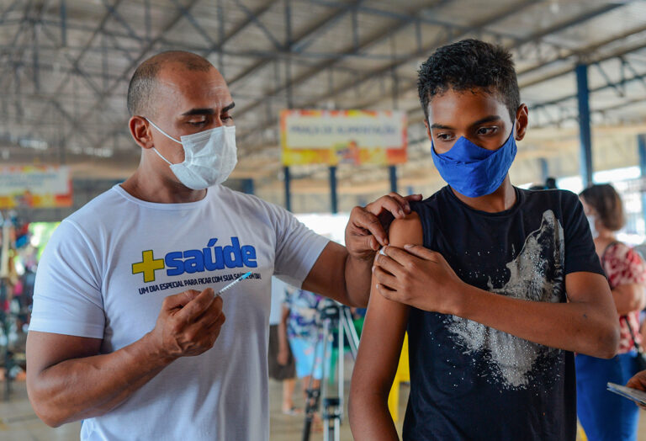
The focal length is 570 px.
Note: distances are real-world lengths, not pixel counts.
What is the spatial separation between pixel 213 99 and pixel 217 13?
8.92 meters

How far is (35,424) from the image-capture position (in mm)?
5203

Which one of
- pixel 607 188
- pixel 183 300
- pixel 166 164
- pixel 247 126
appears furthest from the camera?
pixel 247 126

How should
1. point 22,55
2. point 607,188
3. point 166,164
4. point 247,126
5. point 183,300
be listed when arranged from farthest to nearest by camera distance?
point 247,126
point 22,55
point 607,188
point 166,164
point 183,300

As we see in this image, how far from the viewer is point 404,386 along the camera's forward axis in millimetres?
6164

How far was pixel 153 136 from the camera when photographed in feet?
4.85

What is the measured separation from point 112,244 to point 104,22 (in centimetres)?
1032

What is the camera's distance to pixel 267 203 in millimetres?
1692

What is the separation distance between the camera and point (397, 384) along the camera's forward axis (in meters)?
3.40

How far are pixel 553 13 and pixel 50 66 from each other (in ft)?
34.3

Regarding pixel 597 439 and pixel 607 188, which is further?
pixel 607 188

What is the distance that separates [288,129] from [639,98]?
375 inches

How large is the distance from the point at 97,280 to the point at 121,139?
18.7 m

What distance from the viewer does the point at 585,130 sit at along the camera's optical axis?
33.3 ft

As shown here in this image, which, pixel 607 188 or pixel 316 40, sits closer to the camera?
pixel 607 188

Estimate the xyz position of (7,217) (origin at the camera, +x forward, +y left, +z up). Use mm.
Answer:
(6348, 3526, 33)

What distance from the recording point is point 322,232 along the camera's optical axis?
8.24 metres

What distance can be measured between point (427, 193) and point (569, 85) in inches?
307

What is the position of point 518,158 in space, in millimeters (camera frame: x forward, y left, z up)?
(17969, -6179, 1953)

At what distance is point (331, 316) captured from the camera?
3766 millimetres

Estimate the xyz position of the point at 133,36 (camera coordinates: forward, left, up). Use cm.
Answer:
(950, 317, 307)

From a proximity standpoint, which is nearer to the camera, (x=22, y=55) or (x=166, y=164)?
(x=166, y=164)

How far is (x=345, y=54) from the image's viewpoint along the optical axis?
1073 centimetres
